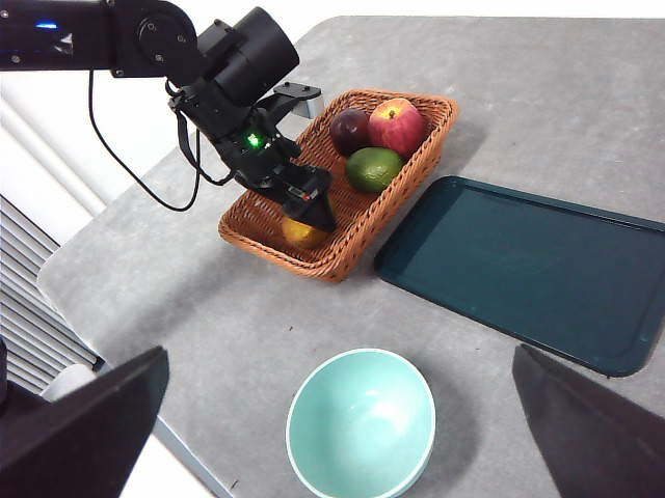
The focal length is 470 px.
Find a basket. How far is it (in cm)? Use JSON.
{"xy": [344, 259], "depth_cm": 49.1}
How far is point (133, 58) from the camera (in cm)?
37.2
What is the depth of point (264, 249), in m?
0.51
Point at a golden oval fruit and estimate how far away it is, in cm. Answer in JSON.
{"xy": [301, 233], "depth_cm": 53.2}
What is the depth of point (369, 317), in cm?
48.4
